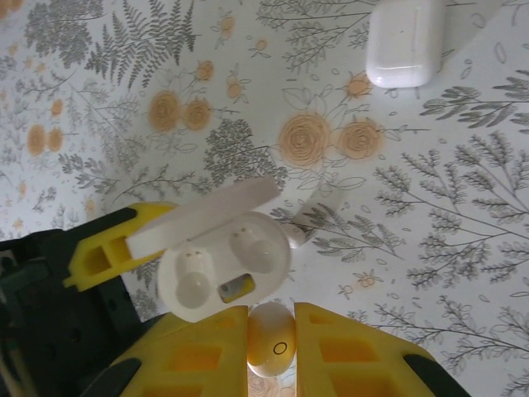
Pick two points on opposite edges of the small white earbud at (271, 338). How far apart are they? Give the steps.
True size ≈ 1.9 cm
Endpoints: (271, 302), (271, 376)
Size in pixels = 376 - 302 = 74 px
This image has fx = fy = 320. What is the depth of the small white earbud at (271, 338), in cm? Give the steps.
Distance from the camera = focal length * true size / size in pixels = 320 * 1.9 / 74 = 8.2 cm
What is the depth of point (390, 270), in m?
0.215
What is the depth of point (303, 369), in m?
0.062
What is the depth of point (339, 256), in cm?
23.1
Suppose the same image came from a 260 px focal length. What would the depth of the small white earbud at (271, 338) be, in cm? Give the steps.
Distance from the camera = focal length * true size / size in pixels = 260 * 1.9 / 74 = 6.7 cm
